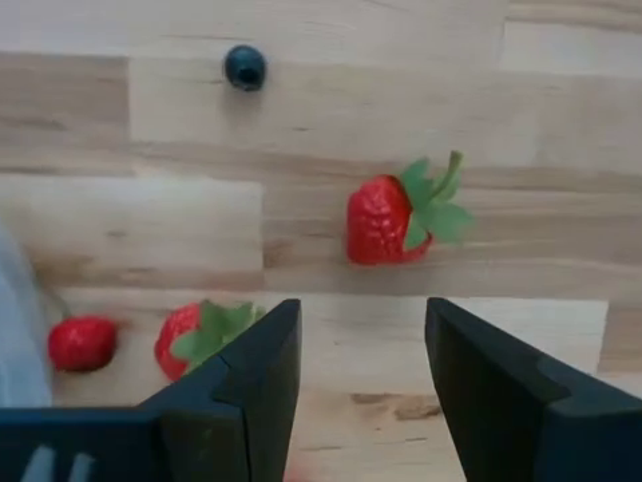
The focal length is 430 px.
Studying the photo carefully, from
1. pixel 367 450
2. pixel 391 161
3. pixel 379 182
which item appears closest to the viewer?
pixel 379 182

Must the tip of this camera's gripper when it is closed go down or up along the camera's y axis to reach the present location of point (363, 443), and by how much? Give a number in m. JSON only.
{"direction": "down", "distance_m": 0.070}

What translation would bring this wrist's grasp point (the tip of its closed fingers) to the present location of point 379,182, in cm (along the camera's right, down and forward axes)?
(0.8, -3.9, 3.8)

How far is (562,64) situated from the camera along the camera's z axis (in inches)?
6.32

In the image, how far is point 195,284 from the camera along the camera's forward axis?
17.5 centimetres

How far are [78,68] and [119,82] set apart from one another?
1.6 cm

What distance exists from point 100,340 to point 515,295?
0.17 metres

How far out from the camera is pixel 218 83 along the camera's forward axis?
0.16 meters

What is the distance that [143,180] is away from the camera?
16.7 centimetres

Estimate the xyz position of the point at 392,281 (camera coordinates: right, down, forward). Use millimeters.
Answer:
(29, 17, 176)

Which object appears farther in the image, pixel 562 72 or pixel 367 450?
pixel 367 450

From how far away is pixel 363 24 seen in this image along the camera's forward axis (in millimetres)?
158

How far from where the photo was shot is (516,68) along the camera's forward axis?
161 mm

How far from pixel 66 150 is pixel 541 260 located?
7.53 inches

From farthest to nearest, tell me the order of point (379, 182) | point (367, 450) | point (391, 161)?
point (367, 450), point (391, 161), point (379, 182)

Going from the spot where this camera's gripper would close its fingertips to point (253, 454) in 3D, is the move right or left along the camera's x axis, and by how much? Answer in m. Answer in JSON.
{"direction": "left", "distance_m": 0.022}

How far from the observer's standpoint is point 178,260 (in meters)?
0.17

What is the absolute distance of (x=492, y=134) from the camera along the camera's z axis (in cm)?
16.6

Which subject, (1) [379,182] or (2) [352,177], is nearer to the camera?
(1) [379,182]

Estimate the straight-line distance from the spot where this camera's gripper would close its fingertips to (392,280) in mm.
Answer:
70

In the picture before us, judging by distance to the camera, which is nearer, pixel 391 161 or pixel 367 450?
pixel 391 161

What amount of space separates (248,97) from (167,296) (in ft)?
0.28

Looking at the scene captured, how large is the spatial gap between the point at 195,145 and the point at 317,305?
0.259 ft

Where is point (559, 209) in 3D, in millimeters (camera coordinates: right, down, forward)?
(95, -12, 171)

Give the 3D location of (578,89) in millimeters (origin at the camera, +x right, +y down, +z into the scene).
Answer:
(97, -57, 162)

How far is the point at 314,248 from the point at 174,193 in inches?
2.30

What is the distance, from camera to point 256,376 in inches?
2.62
